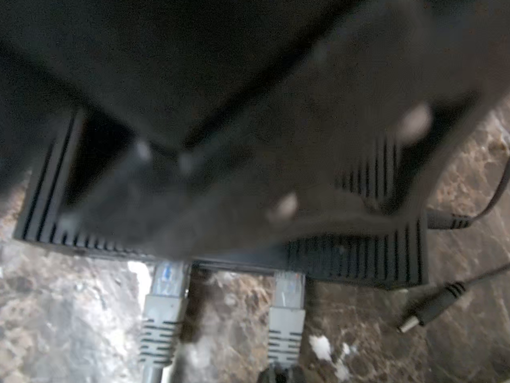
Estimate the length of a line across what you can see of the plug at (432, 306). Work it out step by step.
Physical size ~ 3.5 cm
Edges: (401, 332), (462, 283)
Size in the image = sqrt((462 - 401)**2 + (332 - 283)**2) = 78 px
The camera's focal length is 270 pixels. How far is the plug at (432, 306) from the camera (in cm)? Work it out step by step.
Depth = focal length * physical size / size in the image = 270 * 3.5 / 78 = 12.1 cm
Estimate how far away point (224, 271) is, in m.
0.116
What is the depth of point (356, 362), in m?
0.113
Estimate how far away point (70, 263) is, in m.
0.111
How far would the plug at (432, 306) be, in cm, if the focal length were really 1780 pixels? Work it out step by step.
Depth = focal length * physical size / size in the image = 1780 * 3.5 / 78 = 79.9 cm
